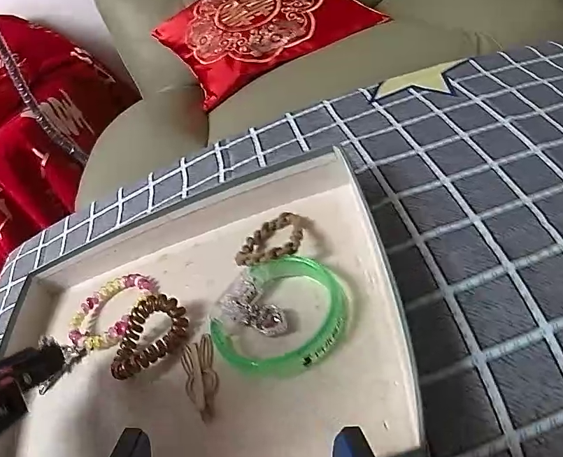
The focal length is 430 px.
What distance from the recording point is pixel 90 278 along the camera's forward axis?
0.348 m

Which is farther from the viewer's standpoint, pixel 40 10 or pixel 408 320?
pixel 40 10

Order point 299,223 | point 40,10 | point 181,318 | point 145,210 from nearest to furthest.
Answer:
point 181,318 < point 299,223 < point 145,210 < point 40,10

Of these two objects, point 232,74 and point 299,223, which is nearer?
point 299,223

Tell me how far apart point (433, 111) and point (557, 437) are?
0.275 meters

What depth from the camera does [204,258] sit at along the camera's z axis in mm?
303

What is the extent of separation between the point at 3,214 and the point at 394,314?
2.920ft

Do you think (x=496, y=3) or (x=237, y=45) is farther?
(x=237, y=45)

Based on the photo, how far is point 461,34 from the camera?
0.640 meters

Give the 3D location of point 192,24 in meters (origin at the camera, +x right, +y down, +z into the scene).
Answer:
(-0.186, -0.481, 0.901)

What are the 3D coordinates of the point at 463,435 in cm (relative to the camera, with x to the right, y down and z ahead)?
(8.1, 8.4, 15.8)

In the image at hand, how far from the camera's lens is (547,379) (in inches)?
6.32

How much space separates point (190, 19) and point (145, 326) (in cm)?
86.3

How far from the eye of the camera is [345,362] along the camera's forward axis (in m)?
0.204

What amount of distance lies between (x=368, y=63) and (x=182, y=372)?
1.938ft

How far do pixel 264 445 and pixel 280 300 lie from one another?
8.6cm

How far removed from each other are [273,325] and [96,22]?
5.151 ft

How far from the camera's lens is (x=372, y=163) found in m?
0.318

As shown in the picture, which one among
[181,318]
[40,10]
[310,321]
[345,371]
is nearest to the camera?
[345,371]

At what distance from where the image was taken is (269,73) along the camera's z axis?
31.16 inches

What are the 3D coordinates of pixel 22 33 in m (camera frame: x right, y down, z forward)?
(-0.856, -0.748, 1.202)

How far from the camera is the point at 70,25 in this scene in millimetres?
1356

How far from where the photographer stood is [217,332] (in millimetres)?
231
